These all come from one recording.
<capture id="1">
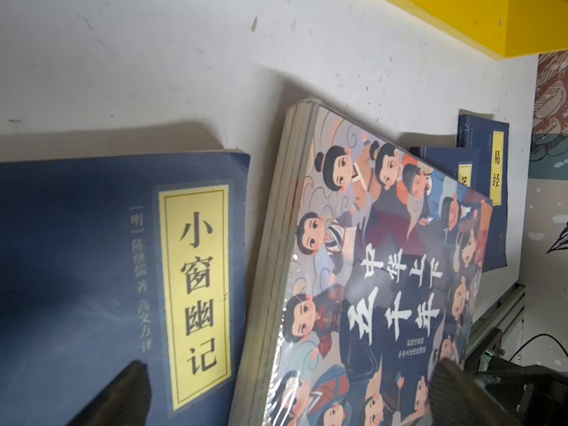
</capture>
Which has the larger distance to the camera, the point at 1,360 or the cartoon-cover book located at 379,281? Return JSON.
{"answer": "cartoon-cover book located at 379,281"}
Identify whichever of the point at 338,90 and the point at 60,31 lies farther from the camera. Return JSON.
{"answer": "point at 338,90"}
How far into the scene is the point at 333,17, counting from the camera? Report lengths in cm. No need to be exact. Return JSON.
{"answer_cm": 20}
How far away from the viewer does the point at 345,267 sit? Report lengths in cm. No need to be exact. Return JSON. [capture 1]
{"answer_cm": 19}
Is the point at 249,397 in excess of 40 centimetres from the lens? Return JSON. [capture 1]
{"answer": false}
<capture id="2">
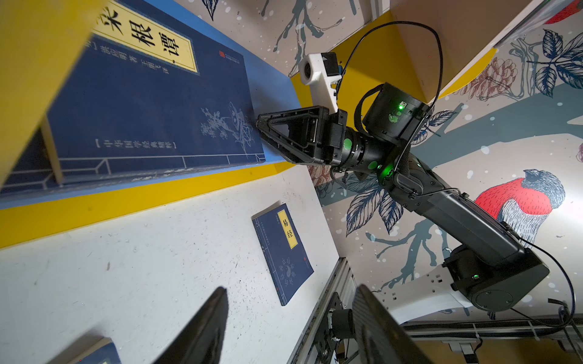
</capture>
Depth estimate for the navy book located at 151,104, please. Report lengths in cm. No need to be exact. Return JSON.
{"answer_cm": 15}
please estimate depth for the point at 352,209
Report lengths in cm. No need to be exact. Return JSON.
{"answer_cm": 82}
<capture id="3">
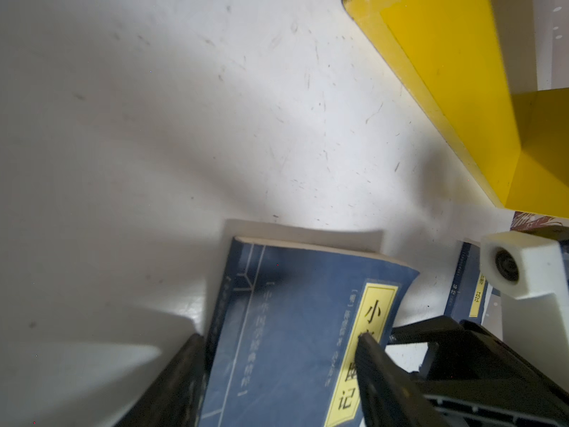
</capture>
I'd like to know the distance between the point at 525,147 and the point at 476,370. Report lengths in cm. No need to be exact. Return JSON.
{"answer_cm": 44}
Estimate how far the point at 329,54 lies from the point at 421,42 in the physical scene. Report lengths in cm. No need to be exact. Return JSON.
{"answer_cm": 7}
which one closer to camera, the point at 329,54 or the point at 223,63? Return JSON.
{"answer": "point at 223,63"}
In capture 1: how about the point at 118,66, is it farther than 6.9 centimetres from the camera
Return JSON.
{"answer": true}
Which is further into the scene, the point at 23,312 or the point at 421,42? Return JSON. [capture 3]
{"answer": "point at 421,42"}
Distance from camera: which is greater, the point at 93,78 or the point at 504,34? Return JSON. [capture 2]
{"answer": "point at 504,34"}
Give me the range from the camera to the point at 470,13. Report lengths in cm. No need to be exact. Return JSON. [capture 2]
{"answer_cm": 18}
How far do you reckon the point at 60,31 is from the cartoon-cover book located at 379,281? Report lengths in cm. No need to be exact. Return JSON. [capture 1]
{"answer_cm": 20}
